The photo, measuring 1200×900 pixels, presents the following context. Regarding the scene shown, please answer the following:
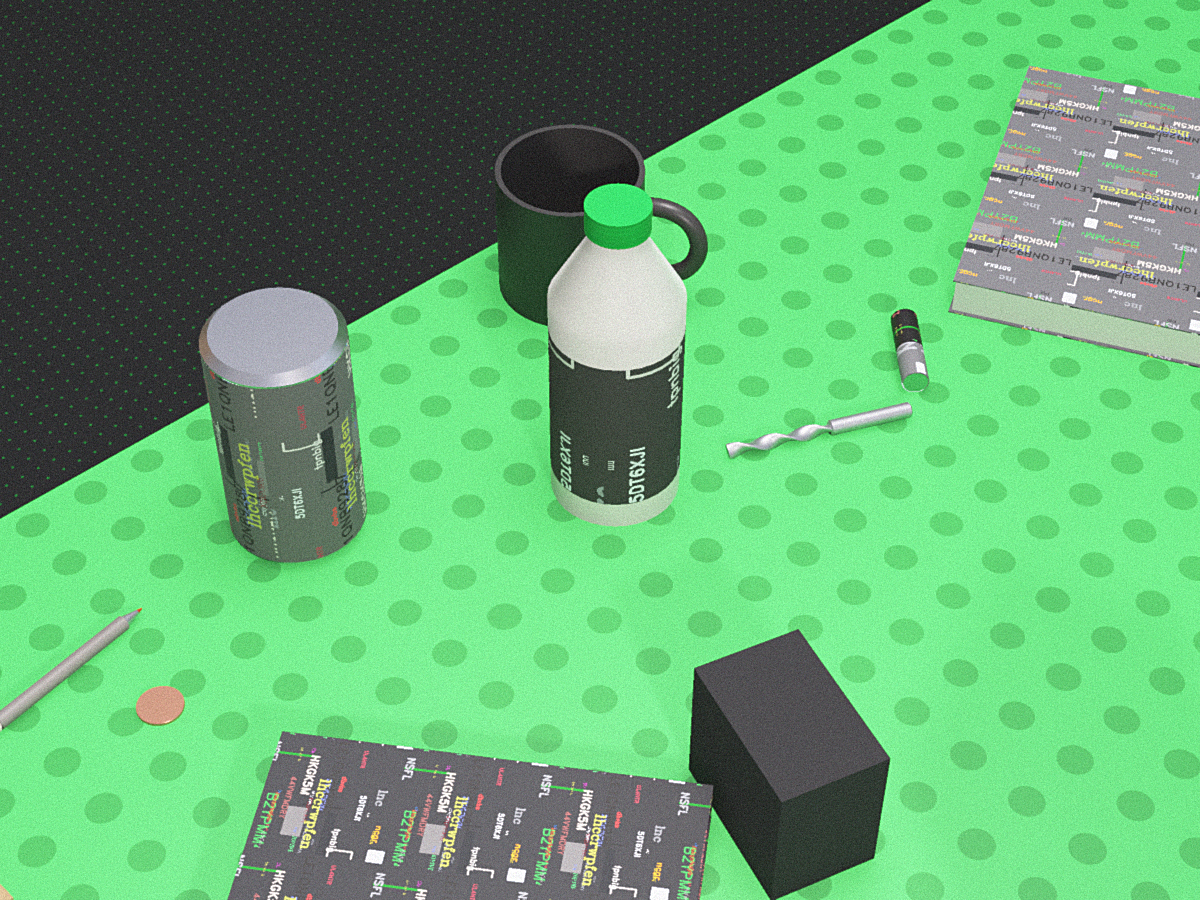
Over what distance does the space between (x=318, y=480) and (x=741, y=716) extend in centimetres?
23.6

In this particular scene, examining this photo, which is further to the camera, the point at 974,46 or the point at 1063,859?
the point at 974,46

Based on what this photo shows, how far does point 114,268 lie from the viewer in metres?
2.43

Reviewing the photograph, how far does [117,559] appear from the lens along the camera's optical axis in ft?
3.30

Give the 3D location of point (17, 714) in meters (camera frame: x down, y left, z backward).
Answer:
(0.117, 0.257, -0.934)

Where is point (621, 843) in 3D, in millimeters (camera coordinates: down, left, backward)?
(160, -9, -862)

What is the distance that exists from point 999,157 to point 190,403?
127.2cm

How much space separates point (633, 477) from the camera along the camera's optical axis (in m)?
1.00

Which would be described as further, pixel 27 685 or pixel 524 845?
pixel 27 685

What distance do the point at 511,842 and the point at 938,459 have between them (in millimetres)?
321

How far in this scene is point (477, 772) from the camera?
0.89 metres

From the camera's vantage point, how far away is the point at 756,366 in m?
1.10

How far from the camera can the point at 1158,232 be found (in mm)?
1148

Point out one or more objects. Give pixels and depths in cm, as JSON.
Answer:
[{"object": "can", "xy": [285, 423], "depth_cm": 93.5}, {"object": "coin", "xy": [160, 706], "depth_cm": 94.1}]

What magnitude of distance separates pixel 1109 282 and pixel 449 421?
35.6 cm

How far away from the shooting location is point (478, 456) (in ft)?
3.46

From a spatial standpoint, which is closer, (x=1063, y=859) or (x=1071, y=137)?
(x=1063, y=859)

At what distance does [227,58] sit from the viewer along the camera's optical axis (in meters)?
2.73
